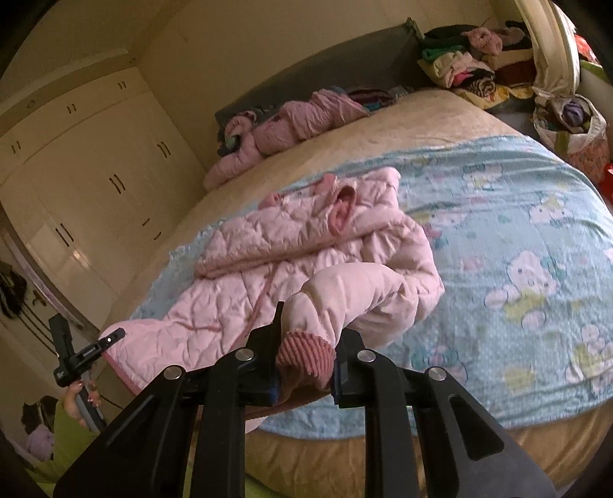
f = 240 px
Quick check: how far is pixel (219, 65) from pixel (321, 258), in millimeters? Roughly is fine. Tell me briefly.
Around 2598 millimetres, point to point.
Judge whether pixel (205, 320) lies more than 200 millimetres away from the camera. Write 1 for yes and 0 for no.
1
From the camera's point of view, is pixel (281, 266) or pixel (233, 136) farther away? Answer in a sentence.
The more distant is pixel (233, 136).
Which one is deeper in the image, pixel (430, 375) or pixel (321, 258)? Answer in a sentence.
Pixel (321, 258) is further.
What depth does the camera see pixel (282, 81) at, in millimeters? Roughly is fine. Tell me briefly.
Estimated at 1727 millimetres.
What's the camera's distance to pixel (219, 65), in millimeters? Roughly is fine. Answer in a sentence.
It's roughly 1779 millimetres from the lens.
